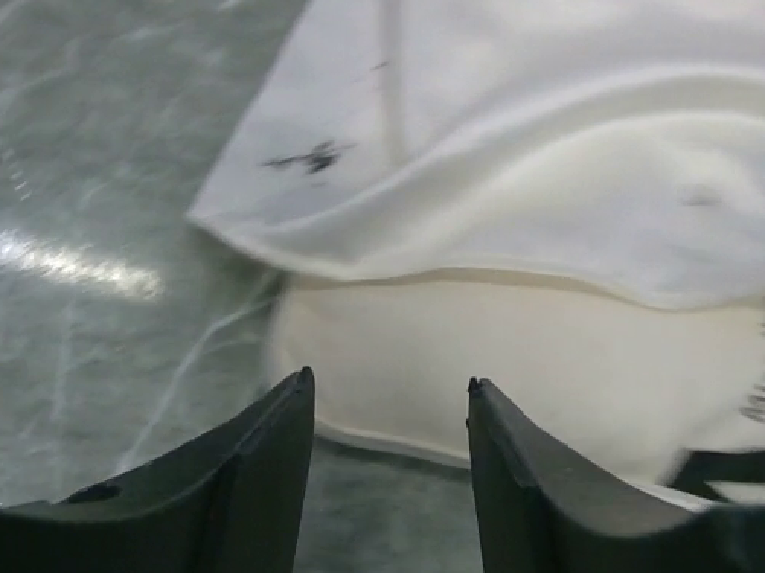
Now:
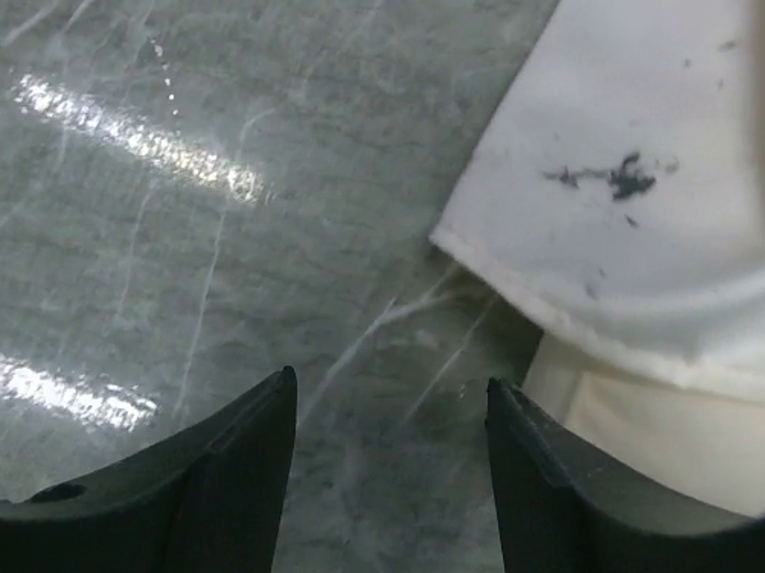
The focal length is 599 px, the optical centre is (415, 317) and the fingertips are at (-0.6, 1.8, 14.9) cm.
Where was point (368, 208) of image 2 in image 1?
[187, 247]
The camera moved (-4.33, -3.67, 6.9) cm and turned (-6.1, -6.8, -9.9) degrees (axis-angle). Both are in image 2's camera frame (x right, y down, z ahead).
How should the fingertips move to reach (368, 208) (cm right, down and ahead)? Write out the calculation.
In image 1: (187, 247)
Lens distortion: small
Corrected for the turn = (187, 247) rotated by (6.1, 6.8, 9.9) degrees = (281, 153)
Parallax in x = 281 - 368 = -87 px
Pixels from centre = 281 - 415 = -134 px
Depth = (focal length × move right - pixels from centre × move ahead) / parallax = (599 × (-4.33) - (-134) × 6.9) / (-87) = (-2593.67 - (-924.6)) / (-87) = -1669.07 / (-87) = 19.2 cm
Right of the camera = (x - centre x) × depth / focal length = (368 - 415) × 19.2 / 599 = -1.5 cm
Down from the camera = (y - centre y) × depth / focal length = (208 - 317) × 19.2 / 599 = -3.5 cm
From the fingertips = (right, down, depth) - fingertips = (-1.5, -3.5, 19.2) - (-0.6, 1.8, 14.9) = (-0.9, -5.3, 4.3) cm
Between the fingers? no
